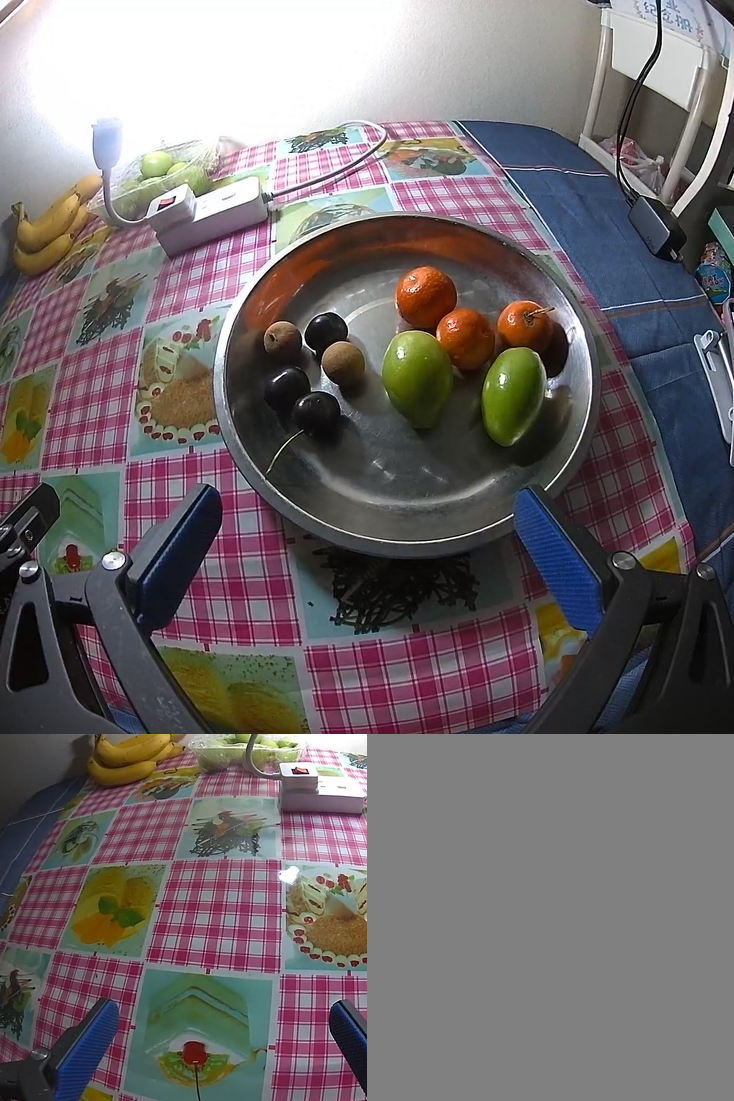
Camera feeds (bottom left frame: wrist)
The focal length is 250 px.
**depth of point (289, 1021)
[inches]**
Point (289, 1021) sits about 6.8 inches away.

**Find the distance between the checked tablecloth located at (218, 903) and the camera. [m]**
0.243 metres, roughly.

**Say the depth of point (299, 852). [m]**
Roughly 0.249 metres.

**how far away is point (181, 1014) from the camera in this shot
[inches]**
I'd say 7.8 inches.

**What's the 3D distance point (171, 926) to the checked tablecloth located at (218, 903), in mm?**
The distance is about 49 millimetres.

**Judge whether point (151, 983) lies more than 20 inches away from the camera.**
no

